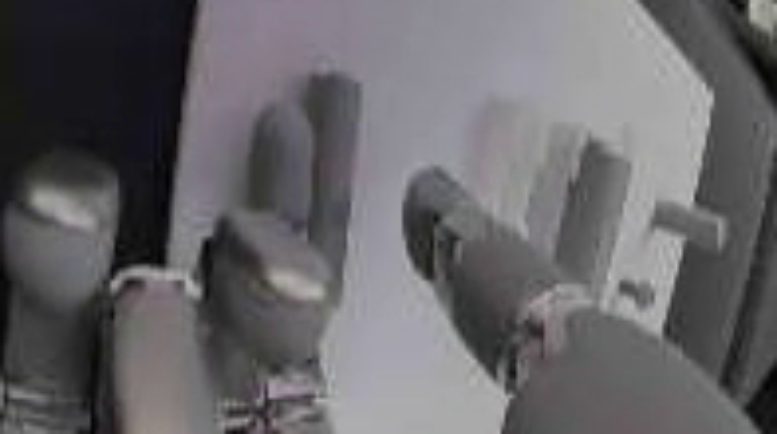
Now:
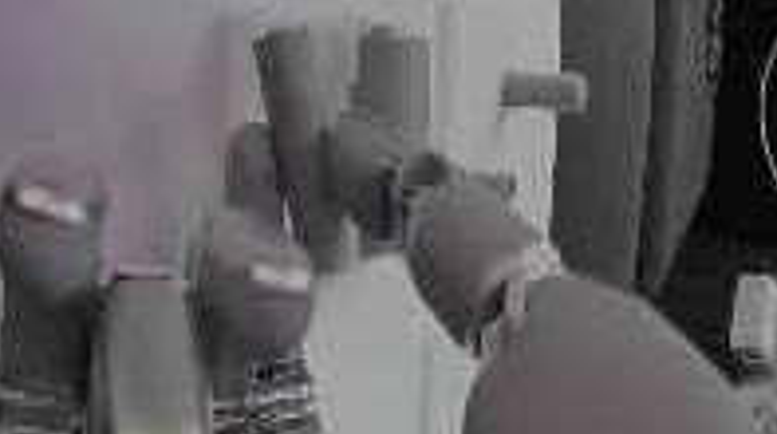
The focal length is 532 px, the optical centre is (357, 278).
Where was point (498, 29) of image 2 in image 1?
[656, 156]
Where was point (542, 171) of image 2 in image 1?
[663, 287]
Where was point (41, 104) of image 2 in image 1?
[365, 109]
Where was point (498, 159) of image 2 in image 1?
[637, 267]
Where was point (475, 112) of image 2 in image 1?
[632, 227]
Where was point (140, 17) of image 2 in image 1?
[439, 69]
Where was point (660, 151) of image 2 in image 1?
[752, 304]
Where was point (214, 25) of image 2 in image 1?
[482, 94]
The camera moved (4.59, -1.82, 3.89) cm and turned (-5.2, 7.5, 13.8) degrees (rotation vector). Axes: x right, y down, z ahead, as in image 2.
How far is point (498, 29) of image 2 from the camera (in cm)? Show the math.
Match in image 1: (656, 156)
Lens distortion: too large to triangulate
Depth by eye ≈ 26.2 cm
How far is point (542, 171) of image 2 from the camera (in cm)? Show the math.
Match in image 1: (663, 287)
Lens distortion: too large to triangulate
Depth by eye ≈ 34.0 cm
